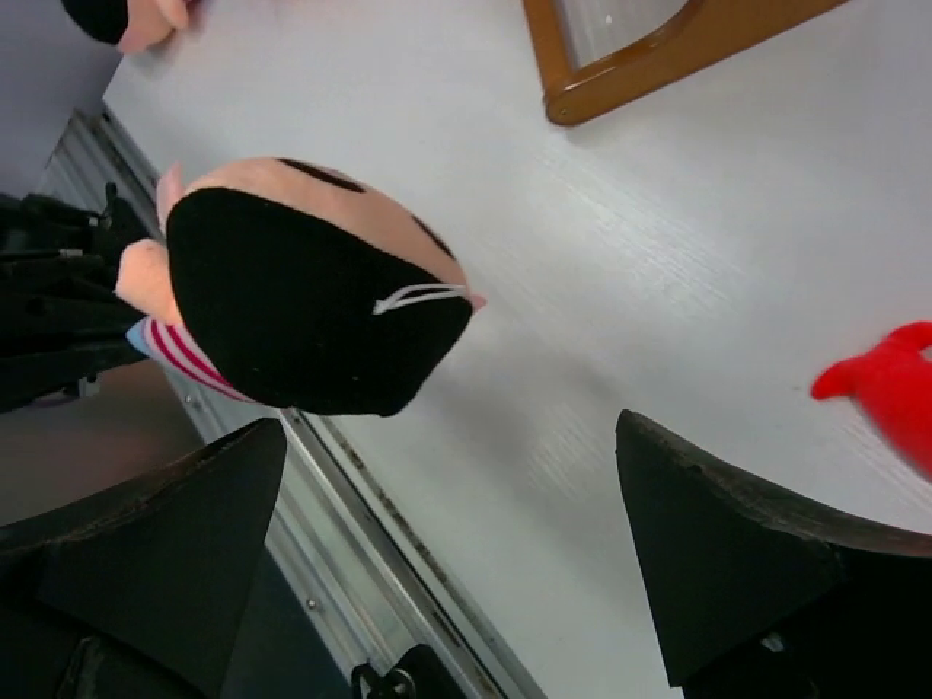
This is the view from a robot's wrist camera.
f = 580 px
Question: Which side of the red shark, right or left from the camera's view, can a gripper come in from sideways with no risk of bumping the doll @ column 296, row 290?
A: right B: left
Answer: A

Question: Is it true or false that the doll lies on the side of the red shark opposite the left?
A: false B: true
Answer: A

